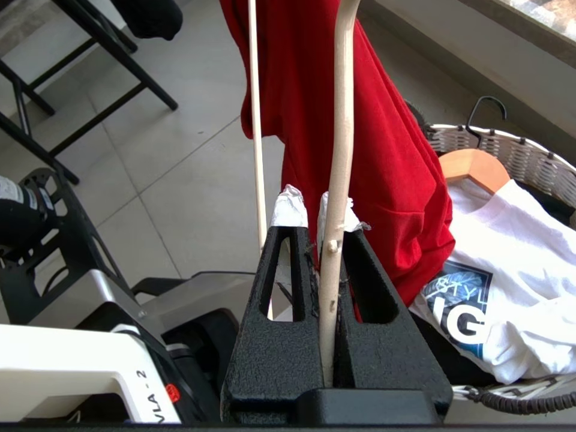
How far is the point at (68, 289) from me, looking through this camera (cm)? 47.4cm
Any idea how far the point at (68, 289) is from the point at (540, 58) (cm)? 83.6cm
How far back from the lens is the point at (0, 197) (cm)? 48.1cm
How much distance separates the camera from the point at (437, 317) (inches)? 18.1in
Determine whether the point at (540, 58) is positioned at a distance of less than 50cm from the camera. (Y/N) N
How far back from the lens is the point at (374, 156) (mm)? 359mm
